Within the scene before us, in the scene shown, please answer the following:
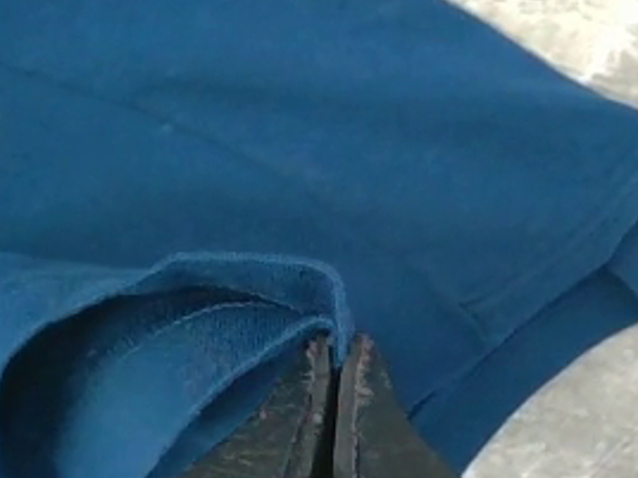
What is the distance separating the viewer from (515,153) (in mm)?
254

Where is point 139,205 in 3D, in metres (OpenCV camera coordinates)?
(-0.048, -0.009, 0.257)

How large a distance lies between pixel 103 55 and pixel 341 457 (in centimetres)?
18.1

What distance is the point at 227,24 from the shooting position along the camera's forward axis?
9.92 inches

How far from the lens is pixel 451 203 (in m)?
0.257

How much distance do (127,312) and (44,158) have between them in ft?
0.264

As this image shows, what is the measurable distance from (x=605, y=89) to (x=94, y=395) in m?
0.170

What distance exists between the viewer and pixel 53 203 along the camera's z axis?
255mm

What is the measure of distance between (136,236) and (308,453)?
169 millimetres

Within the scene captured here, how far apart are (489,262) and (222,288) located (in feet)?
0.349

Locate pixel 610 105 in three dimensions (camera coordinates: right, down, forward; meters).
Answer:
(0.080, -0.037, 0.253)

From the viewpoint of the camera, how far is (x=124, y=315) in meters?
0.192

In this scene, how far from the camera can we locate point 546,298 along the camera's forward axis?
0.262 m

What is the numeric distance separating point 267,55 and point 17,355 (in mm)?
102

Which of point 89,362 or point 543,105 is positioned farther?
point 543,105

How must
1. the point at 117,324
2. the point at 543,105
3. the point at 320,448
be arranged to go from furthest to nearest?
the point at 543,105 → the point at 117,324 → the point at 320,448

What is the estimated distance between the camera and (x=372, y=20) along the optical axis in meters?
0.253

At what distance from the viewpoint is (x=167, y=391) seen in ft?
0.565

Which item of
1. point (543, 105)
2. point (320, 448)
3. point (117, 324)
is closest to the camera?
point (320, 448)

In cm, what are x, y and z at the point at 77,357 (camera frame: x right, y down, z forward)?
(-5.0, 2.5, 19.6)

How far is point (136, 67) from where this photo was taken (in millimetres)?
253

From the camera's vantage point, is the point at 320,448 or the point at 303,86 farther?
the point at 303,86
